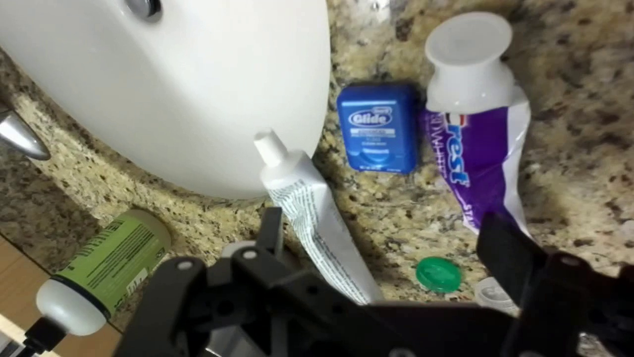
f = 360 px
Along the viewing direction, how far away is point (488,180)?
~175 millimetres.
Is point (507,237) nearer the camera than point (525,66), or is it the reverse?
Point (507,237).
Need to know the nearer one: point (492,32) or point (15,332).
Point (492,32).
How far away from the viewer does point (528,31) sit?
~155 millimetres.
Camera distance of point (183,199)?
~357 millimetres.
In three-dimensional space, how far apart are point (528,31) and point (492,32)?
~23 millimetres.
